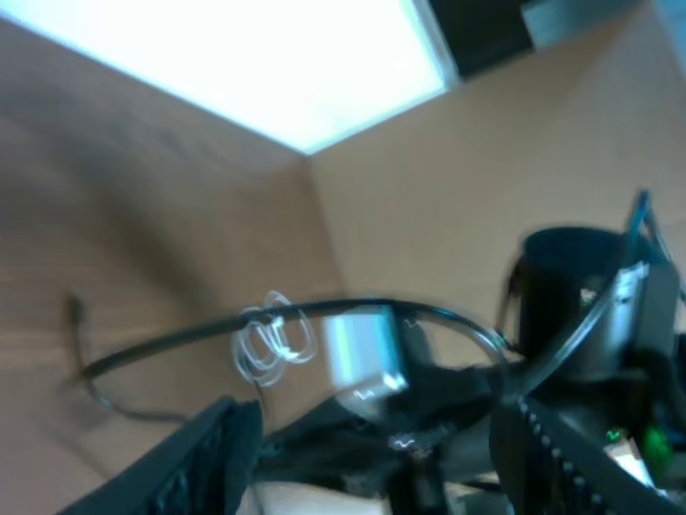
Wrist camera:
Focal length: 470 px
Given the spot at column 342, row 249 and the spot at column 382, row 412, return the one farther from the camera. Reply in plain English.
Of the spot at column 342, row 249 and the spot at column 382, row 412, the camera is farther from the spot at column 342, row 249.

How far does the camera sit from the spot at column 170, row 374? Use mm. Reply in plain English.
The picture puts the spot at column 170, row 374 at a depth of 533mm.

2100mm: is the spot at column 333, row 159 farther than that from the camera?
No.

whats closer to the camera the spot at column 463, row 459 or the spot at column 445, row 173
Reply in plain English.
Of the two, the spot at column 463, row 459 and the spot at column 445, row 173, the one nearest the camera is the spot at column 463, row 459.

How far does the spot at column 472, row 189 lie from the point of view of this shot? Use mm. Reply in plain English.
The spot at column 472, row 189 appears at a camera distance of 952mm.

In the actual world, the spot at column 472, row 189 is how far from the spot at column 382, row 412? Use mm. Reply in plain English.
A string stretched from the spot at column 472, row 189 to the spot at column 382, row 412 would measure 842mm.

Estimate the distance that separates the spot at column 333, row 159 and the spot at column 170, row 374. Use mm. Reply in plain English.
A straight line from the spot at column 333, row 159 to the spot at column 170, row 374 would be 673mm long.

